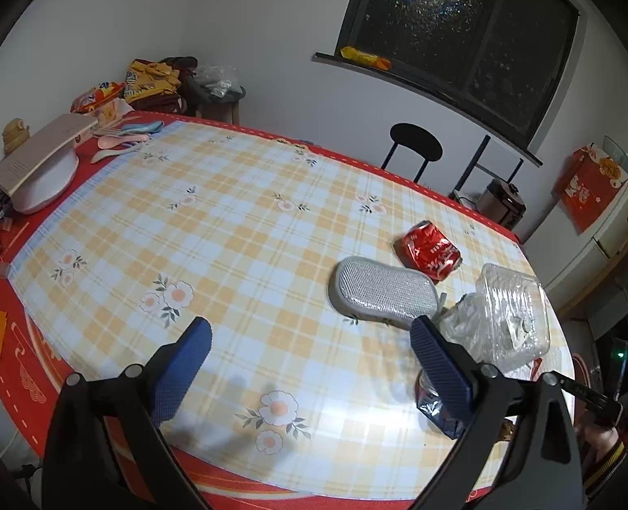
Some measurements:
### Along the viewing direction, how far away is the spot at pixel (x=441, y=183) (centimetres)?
138.5 centimetres.

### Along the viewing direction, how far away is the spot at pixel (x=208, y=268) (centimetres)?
29.9 centimetres.

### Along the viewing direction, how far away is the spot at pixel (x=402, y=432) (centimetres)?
21.6 centimetres.

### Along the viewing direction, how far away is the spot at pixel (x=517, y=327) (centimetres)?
21.5 centimetres.

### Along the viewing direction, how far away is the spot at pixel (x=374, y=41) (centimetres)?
90.8 centimetres.

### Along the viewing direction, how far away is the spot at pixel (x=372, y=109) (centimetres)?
111.0 centimetres.

